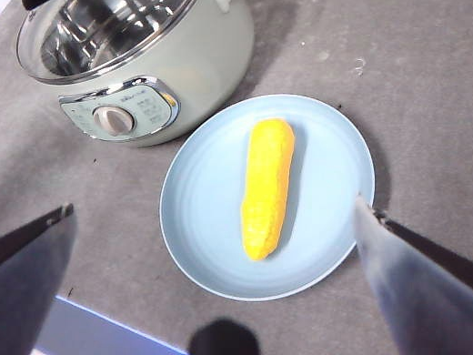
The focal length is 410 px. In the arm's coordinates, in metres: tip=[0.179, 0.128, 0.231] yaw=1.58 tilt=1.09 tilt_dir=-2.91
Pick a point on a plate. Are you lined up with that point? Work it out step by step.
Plate: at (332, 168)
Spot straight below the gripper: (331, 353)
Error right in the image ≈ 0.026 m
Error up in the image ≈ 0.143 m
Image right, in the arm's axes = (cos(yaw), sin(yaw)) = (cos(1.58), sin(1.58)) = (-0.009, 1.000)
Image up, in the arm's axes = (-sin(yaw), cos(yaw)) = (-1.000, -0.009)
Move = error right × image right + error up × image up = 0.026 × (-0.009, 1.000) + 0.143 × (-1.000, -0.009) = (-0.143, 0.025) m
Target = tip + move = (0.179, 0.128) + (-0.143, 0.025) = (0.036, 0.153) m
Length of the move = √((-0.143)² + 0.025²) = 0.145 m
Lined up (within 0.02 m)? 0.145 ≥ 0.02, so no
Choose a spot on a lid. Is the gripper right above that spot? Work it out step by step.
Lid: at (77, 36)
Spot straight below the gripper: (331, 353)
Error right in the image ≈ -0.235 m
Error up in the image ≈ 0.345 m
Image right, in the arm's axes = (cos(yaw), sin(yaw)) = (cos(1.58), sin(1.58)) = (-0.009, 1.000)
Image up, in the arm's axes = (-sin(yaw), cos(yaw)) = (-1.000, -0.009)
Move = error right × image right + error up × image up = -0.235 × (-0.009, 1.000) + 0.345 × (-1.000, -0.009) = (-0.343, -0.238) m
Target = tip + move = (0.179, 0.128) + (-0.343, -0.238) = (-0.164, -0.110) m
Length of the move = √((-0.343)² + (-0.238)²) = 0.417 m
Lined up (within 0.02 m)? 0.417 ≥ 0.02, so no
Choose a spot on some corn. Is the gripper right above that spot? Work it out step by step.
Corn: at (271, 143)
Spot straight below the gripper: (331, 353)
Error right in the image ≈ -0.019 m
Error up in the image ≈ 0.160 m
Image right, in the arm's axes = (cos(yaw), sin(yaw)) = (cos(1.58), sin(1.58)) = (-0.009, 1.000)
Image up, in the arm's axes = (-sin(yaw), cos(yaw)) = (-1.000, -0.009)
Move = error right × image right + error up × image up = -0.019 × (-0.009, 1.000) + 0.160 × (-1.000, -0.009) = (-0.160, -0.020) m
Target = tip + move = (0.179, 0.128) + (-0.160, -0.020) = (0.019, 0.108) m
Length of the move = √((-0.160)² + (-0.020)²) = 0.161 m
Lined up (within 0.02 m)? 0.161 ≥ 0.02, so no
